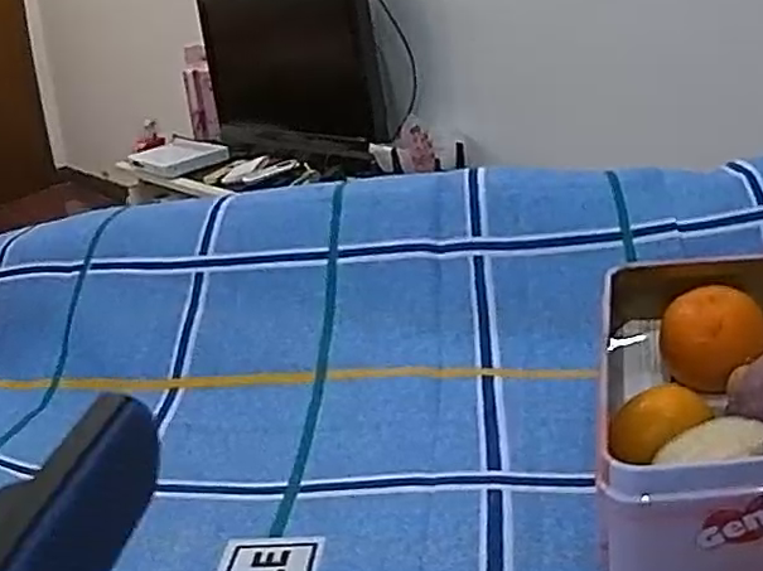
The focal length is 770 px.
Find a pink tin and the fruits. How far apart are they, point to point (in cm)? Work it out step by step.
Pink tin: at (757, 541), depth ~ 20.1 cm
Fruits: at (714, 337), depth ~ 29.3 cm
Offset in the image plane ~ 4.6 cm
Depth offset = 29.3 - 20.1 = 9.2 cm
Distance = sqrt(offset in the image plane**2 + depth offset**2) = sqrt(4.6**2 + 9.2**2) = 10.3 cm
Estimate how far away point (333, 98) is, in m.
1.953
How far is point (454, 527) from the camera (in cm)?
24.7
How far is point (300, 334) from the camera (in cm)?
38.2
